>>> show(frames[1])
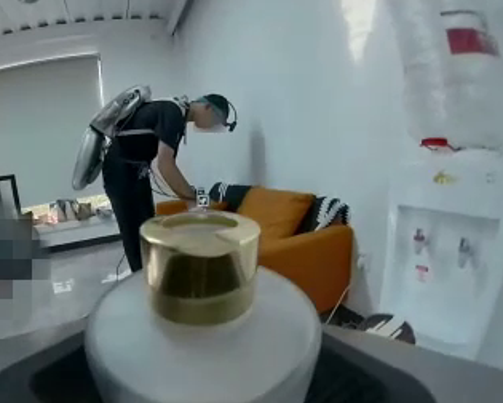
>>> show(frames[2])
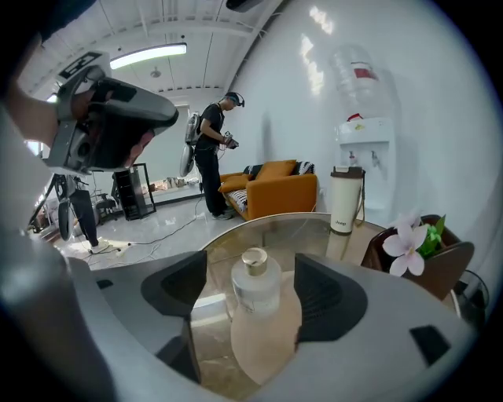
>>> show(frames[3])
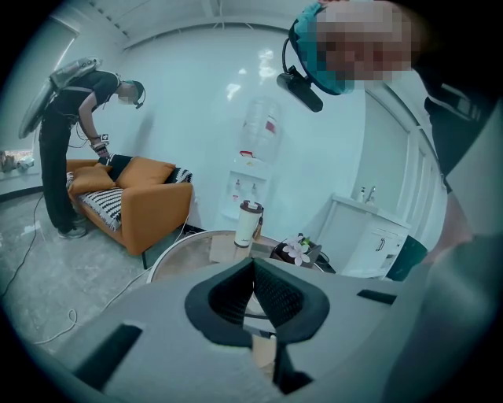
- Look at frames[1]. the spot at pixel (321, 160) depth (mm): 1210
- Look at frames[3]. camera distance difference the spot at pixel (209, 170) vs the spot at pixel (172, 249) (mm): 713
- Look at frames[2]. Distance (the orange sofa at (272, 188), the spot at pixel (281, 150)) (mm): 770
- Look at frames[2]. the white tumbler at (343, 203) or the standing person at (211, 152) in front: white tumbler
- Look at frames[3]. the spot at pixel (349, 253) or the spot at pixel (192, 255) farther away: spot at pixel (349, 253)
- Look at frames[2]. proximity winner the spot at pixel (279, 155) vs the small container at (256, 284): small container at (256, 284)
